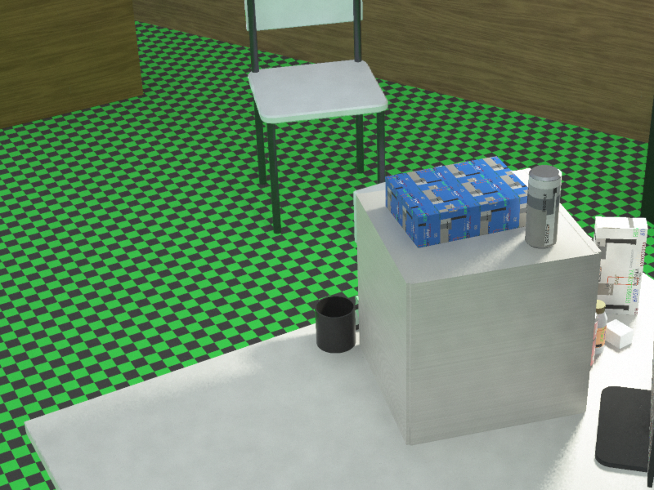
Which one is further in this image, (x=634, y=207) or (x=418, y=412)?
(x=634, y=207)

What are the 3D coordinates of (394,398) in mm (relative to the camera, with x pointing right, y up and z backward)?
(120, -272, -2180)

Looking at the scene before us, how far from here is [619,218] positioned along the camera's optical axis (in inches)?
94.25

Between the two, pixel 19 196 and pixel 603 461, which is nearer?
pixel 603 461

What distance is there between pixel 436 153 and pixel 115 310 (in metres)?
1.539

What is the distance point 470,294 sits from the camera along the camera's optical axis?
2010 millimetres

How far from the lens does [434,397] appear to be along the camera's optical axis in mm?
2101

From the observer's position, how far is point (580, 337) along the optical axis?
83.21 inches

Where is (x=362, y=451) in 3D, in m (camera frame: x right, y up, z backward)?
(0.062, -0.359, -2.135)

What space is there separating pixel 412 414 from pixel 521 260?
0.329 meters

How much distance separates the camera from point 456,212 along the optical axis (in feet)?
6.736

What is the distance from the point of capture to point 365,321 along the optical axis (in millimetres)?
2316

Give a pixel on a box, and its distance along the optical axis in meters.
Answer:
(620, 262), 2.403 meters

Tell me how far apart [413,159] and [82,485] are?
2935 mm

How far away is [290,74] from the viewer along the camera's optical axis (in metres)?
4.420

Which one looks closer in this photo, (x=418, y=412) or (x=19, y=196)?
(x=418, y=412)

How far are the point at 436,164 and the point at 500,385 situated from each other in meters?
2.715

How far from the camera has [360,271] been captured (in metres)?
2.299
